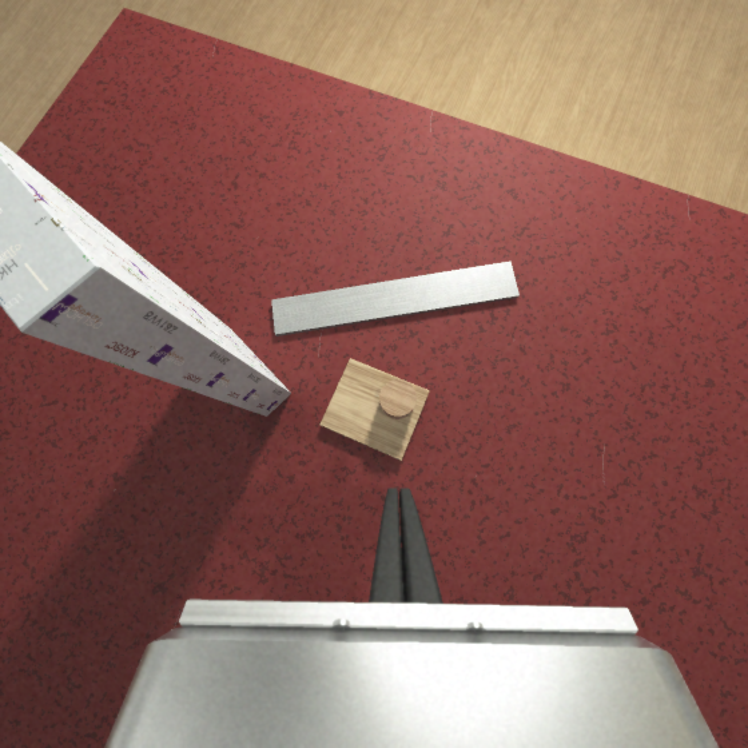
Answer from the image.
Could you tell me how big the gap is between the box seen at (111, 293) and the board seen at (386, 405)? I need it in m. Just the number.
0.037
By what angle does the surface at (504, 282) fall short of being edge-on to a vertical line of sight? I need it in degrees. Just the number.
90
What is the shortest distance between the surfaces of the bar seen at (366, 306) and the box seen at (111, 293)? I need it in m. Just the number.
0.026
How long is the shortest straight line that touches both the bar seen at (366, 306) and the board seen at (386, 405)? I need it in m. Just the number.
0.034
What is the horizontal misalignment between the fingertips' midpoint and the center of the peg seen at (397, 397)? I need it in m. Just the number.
0.061
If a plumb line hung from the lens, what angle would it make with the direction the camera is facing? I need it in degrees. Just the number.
13
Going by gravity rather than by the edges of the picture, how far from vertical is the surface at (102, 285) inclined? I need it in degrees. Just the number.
0
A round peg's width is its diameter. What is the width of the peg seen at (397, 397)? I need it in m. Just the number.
0.030
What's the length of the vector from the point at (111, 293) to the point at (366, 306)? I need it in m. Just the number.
0.244
